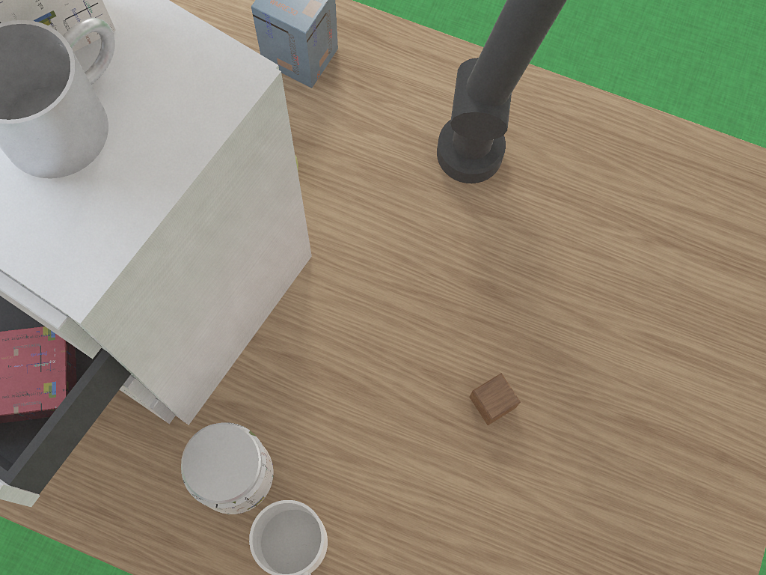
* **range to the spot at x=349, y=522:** 1012 millimetres
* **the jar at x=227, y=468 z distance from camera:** 926 millimetres
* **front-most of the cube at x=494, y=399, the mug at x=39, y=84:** The mug
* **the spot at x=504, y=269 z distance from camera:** 1108 millimetres
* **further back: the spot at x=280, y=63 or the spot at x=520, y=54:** The spot at x=280, y=63
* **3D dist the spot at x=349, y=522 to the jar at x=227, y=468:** 167 millimetres
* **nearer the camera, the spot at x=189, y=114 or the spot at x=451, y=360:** The spot at x=189, y=114
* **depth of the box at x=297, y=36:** 1082 millimetres
